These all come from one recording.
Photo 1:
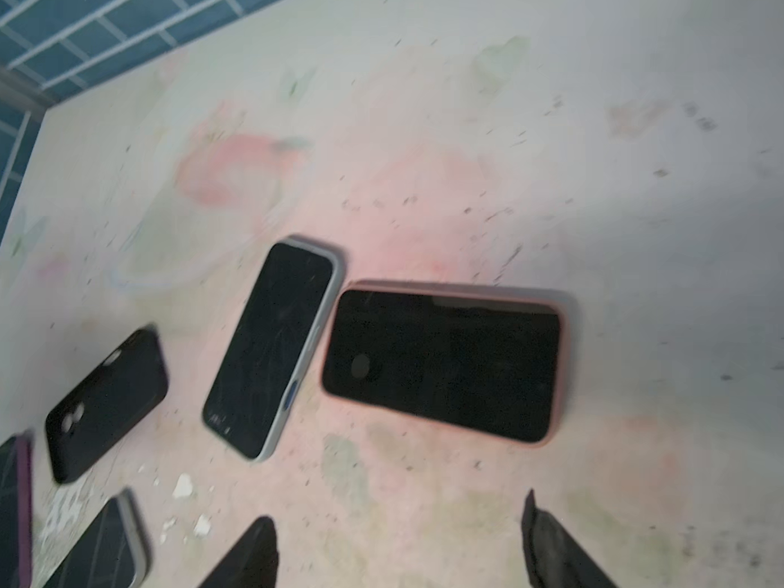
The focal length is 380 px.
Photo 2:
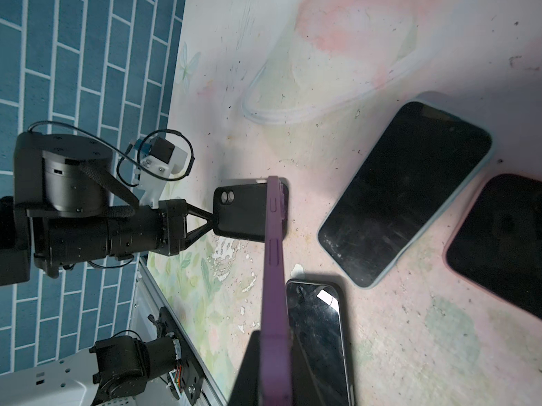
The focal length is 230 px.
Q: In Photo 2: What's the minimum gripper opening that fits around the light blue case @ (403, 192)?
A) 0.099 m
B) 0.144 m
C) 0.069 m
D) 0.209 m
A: C) 0.069 m
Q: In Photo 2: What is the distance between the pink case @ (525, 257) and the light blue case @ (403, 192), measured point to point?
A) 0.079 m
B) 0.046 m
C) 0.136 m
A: A) 0.079 m
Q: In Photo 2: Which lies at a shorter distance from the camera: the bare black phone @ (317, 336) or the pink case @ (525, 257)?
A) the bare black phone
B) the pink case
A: B) the pink case
